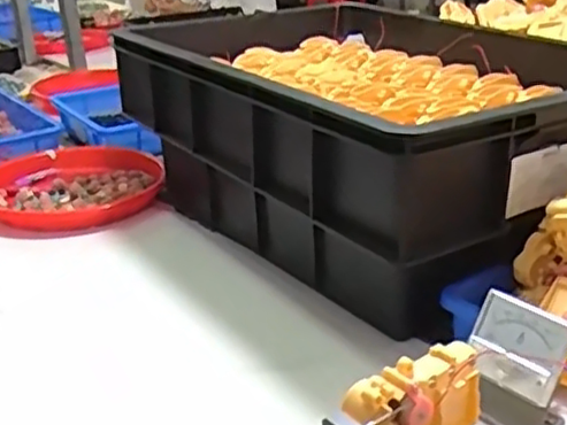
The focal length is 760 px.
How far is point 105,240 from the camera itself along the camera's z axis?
102.3 centimetres

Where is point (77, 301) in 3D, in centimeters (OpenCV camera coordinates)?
(-28.8, 12.5, 107.3)

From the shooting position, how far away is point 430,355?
1.422 feet

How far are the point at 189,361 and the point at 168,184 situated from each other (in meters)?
0.269

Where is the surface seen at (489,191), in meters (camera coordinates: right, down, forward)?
(0.175, -0.018, 0.639)

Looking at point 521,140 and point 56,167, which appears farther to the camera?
point 56,167

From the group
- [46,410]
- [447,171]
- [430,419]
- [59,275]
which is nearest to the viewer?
[430,419]

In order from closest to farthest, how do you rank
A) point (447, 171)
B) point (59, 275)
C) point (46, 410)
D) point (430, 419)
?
point (430, 419) → point (447, 171) → point (59, 275) → point (46, 410)

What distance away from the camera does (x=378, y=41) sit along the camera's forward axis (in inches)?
43.48

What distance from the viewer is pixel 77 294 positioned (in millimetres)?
1066

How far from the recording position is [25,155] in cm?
117.2

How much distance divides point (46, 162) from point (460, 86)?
0.639 meters

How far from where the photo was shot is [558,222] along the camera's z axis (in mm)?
617

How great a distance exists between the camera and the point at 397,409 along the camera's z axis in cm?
39.6

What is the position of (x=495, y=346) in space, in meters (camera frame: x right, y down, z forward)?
(0.139, 0.088, 0.489)

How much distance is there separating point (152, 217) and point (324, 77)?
0.294 m

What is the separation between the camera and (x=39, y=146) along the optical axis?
3.911 feet

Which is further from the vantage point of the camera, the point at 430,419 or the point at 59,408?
the point at 59,408

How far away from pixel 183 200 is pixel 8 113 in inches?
22.60

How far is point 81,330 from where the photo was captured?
109.8 centimetres

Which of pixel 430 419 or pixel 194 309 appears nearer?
pixel 430 419

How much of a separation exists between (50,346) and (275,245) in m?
0.449

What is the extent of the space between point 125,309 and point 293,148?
1.540 ft
